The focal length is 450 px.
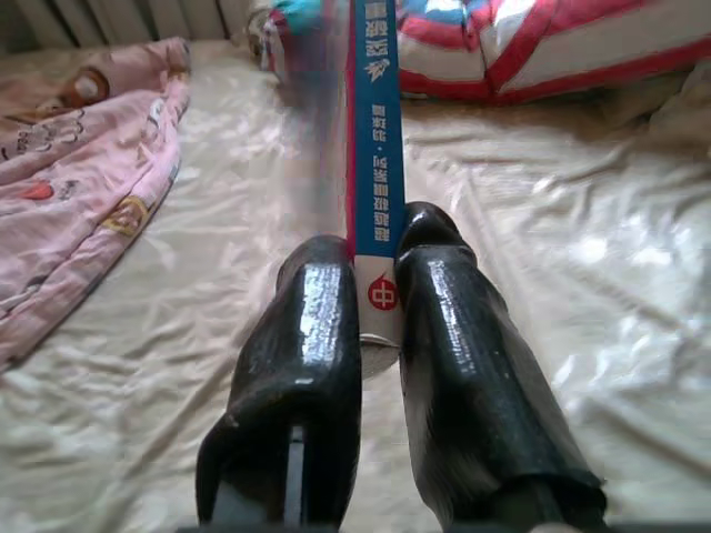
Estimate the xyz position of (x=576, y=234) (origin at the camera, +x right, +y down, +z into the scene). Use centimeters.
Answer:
(32.1, -4.0, 61.7)

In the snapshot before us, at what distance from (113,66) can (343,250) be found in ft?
3.576

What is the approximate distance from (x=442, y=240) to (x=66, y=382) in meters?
0.521

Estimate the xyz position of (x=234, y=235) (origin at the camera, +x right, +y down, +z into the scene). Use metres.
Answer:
(-0.167, -0.040, 0.649)

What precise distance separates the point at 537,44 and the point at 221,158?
0.601m

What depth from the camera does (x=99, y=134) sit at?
0.852m

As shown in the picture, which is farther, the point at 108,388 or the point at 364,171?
the point at 108,388

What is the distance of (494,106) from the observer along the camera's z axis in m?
0.887

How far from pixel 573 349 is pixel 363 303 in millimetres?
468

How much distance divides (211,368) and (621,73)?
0.814 m

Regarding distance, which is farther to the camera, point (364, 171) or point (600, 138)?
point (600, 138)

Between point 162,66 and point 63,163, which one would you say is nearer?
point 63,163

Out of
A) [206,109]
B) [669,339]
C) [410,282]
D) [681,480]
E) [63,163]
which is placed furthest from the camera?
[206,109]

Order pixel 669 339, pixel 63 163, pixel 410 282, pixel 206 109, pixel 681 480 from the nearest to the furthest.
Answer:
pixel 410 282
pixel 681 480
pixel 669 339
pixel 63 163
pixel 206 109

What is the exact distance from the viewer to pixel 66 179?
74.1 cm

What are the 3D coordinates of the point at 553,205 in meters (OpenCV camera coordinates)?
(0.312, -0.087, 0.665)

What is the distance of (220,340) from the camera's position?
0.510 m

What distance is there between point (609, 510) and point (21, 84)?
51.98 inches

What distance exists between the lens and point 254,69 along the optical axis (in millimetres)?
1103

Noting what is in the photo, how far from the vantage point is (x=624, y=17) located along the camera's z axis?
691 mm

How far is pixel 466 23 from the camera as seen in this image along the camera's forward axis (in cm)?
82.5

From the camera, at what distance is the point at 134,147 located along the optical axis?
0.827 meters

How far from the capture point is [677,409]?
41.4 cm
